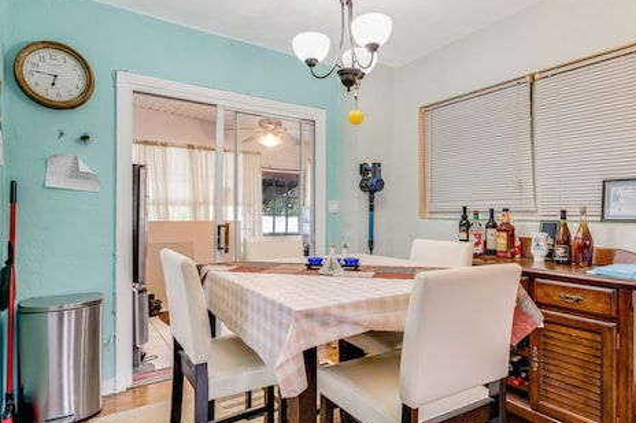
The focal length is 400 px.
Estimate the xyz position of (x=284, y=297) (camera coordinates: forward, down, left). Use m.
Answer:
(1.38, 0.30, 0.12)

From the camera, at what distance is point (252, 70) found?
10.9ft

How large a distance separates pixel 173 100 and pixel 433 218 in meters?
2.35

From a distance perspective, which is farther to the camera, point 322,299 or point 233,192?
point 233,192

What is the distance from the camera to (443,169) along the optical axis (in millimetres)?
3429

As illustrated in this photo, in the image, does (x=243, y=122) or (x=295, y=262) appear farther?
(x=243, y=122)

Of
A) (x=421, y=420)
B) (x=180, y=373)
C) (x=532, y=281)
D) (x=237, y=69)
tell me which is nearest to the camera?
(x=421, y=420)

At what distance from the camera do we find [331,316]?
1.28 m

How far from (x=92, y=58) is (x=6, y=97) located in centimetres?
57

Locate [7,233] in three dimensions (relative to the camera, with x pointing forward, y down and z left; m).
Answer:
(2.33, 0.13, 1.81)

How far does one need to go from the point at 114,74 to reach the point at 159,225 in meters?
1.56

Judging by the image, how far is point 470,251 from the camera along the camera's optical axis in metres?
2.22

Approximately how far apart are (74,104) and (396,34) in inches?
93.2

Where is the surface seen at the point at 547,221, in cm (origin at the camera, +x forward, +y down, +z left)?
(263, 7, -151)

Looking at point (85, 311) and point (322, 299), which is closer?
point (322, 299)

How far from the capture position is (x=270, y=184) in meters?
3.53

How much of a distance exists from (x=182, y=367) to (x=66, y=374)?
41.4 inches

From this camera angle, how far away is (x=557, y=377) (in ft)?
6.58

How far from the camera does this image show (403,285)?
159cm

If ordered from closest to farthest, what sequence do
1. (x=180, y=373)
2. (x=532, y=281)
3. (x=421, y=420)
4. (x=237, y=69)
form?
(x=421, y=420) < (x=180, y=373) < (x=532, y=281) < (x=237, y=69)

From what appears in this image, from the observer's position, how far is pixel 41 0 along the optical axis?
251 centimetres

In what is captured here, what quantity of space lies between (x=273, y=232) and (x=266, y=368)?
2.05 metres

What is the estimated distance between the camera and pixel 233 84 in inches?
126
